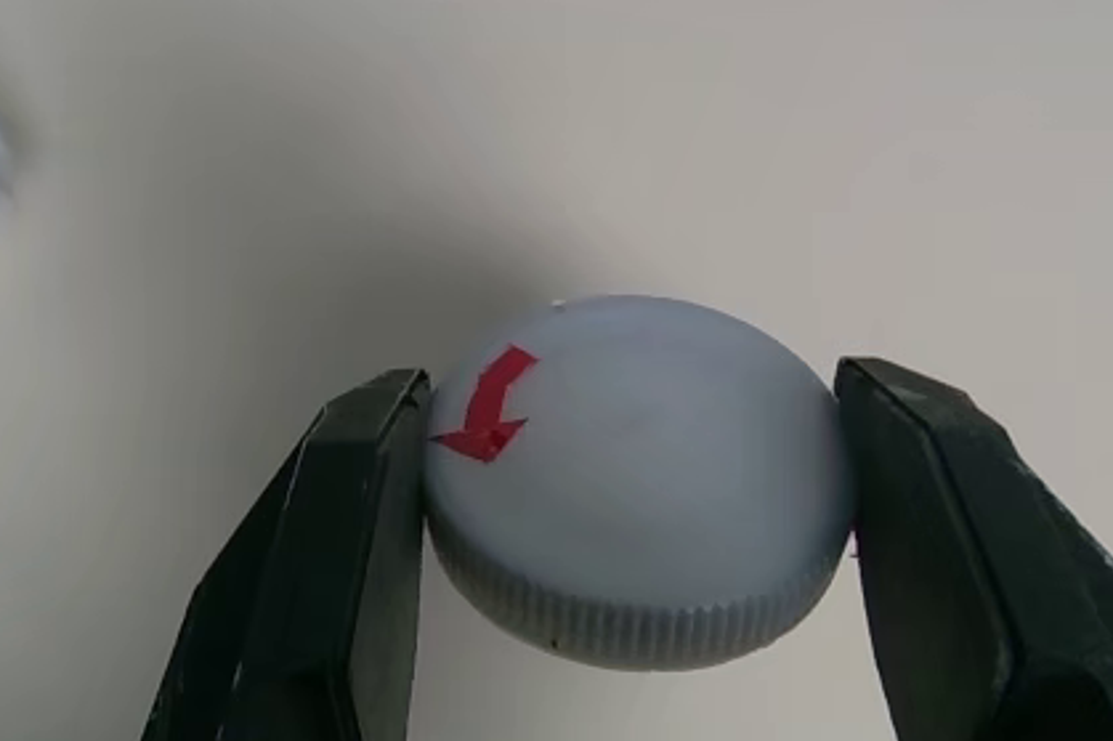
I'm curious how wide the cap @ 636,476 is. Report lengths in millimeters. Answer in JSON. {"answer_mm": 47}
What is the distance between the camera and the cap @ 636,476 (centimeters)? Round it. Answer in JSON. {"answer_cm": 11}
